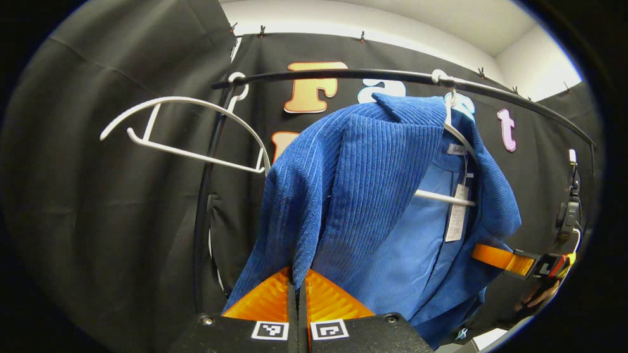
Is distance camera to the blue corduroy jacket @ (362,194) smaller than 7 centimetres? No
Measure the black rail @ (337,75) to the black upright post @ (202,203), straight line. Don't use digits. Thirty-two centimetres
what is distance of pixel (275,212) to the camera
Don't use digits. Thirteen centimetres
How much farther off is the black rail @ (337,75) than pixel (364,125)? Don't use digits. Fourteen centimetres
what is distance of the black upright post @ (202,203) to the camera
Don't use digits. Thirty centimetres
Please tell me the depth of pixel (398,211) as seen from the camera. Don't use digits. Thirteen centimetres
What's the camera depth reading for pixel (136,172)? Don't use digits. Forty centimetres
